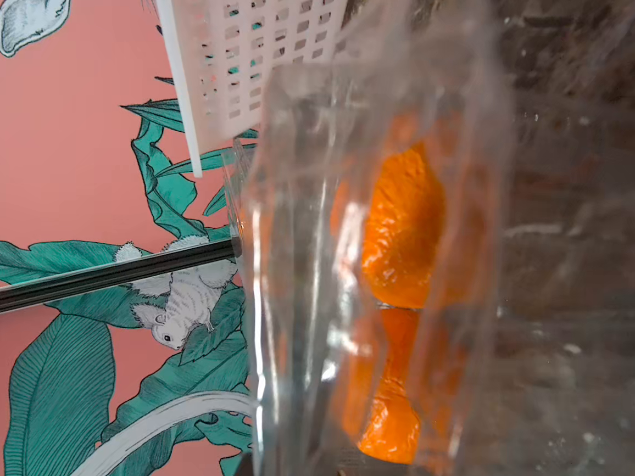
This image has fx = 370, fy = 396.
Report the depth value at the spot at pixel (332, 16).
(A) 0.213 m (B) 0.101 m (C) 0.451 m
A
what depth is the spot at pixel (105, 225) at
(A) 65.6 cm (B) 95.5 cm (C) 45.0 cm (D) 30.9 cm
A
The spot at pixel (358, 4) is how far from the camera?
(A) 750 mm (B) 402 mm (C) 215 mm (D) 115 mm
C
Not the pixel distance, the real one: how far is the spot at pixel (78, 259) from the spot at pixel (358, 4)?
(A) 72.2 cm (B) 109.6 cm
A
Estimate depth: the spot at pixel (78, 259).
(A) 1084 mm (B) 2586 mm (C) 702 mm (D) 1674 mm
C
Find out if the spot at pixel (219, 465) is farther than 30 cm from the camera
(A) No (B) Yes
B
